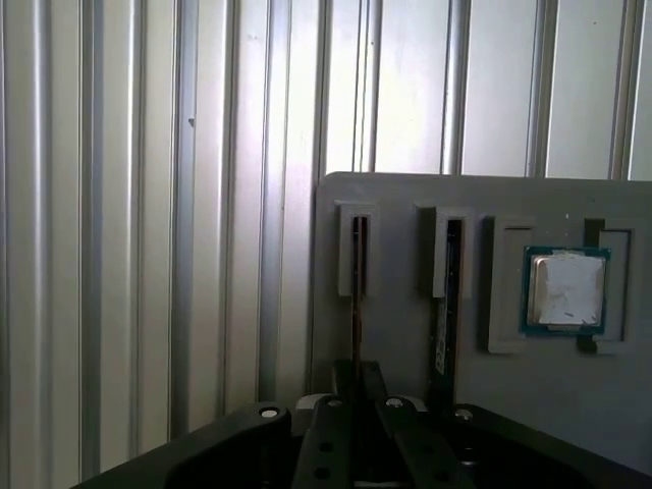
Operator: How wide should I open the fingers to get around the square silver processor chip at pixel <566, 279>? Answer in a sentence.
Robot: Edge to edge, the square silver processor chip at pixel <566, 279> spans 1.2 inches.
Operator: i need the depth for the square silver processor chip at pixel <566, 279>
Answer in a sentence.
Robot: The z-distance from the camera to the square silver processor chip at pixel <566, 279> is 6.4 inches.
